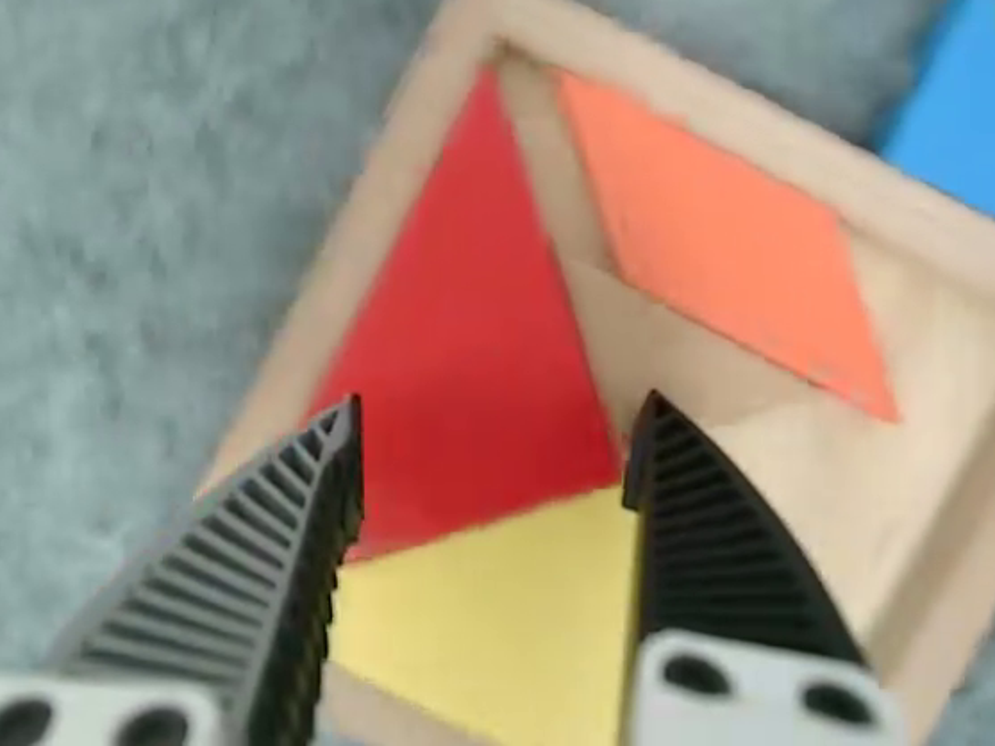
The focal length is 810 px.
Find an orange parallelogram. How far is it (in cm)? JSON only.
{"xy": [719, 247], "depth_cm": 11.7}
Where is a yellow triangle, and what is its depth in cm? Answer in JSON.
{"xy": [486, 621], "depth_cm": 12.5}
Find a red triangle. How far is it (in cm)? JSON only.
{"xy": [459, 354], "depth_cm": 11.9}
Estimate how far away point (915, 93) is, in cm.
11.6
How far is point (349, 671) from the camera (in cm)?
12.6
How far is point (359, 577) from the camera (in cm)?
12.5
